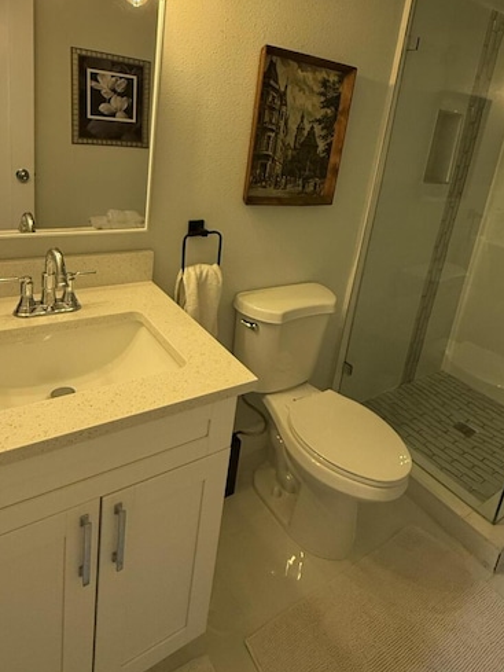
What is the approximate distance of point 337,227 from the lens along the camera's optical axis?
1969 millimetres

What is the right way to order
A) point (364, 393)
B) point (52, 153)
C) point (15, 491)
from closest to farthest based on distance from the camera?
point (15, 491), point (52, 153), point (364, 393)

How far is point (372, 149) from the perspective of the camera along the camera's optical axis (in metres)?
1.88

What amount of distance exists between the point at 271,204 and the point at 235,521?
1238mm

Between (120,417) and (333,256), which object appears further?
(333,256)

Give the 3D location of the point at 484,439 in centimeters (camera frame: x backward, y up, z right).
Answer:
(-232, -47, 114)

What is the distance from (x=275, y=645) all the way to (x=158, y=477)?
80cm

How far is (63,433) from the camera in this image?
3.02 ft

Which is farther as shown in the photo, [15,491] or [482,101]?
[482,101]

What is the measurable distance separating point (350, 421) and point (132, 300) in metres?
0.90

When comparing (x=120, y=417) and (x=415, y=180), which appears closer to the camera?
(x=120, y=417)

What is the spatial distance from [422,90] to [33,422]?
193 centimetres

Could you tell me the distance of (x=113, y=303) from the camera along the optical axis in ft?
4.60

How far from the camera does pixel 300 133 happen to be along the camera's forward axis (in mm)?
1610

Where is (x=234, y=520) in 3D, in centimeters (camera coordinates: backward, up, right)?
(-197, -68, -6)

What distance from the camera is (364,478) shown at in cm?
155

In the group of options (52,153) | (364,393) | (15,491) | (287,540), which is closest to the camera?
(15,491)

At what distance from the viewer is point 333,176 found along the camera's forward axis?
178cm

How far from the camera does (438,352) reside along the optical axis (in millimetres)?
2735

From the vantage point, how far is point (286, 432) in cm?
176

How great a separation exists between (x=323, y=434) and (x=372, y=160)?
1171 millimetres

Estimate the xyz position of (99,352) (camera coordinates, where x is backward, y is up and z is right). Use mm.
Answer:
(-1364, -26, -429)

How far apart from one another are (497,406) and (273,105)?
1951 mm
